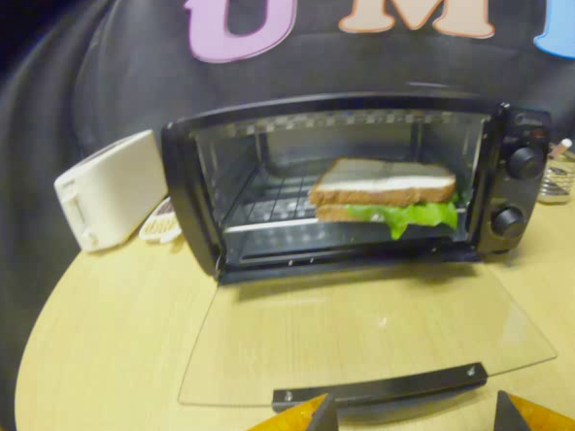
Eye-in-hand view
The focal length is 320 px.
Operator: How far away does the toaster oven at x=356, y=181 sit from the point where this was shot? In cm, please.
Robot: 25.1 centimeters
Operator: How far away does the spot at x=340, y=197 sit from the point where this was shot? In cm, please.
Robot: 24.2 centimeters
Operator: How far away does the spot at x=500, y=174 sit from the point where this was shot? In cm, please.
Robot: 22.8 centimeters
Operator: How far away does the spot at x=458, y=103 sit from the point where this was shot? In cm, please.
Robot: 21.0 centimeters
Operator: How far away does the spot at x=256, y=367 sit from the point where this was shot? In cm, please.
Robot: 22.7 centimeters
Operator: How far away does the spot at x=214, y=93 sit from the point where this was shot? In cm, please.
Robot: 67.8 centimeters
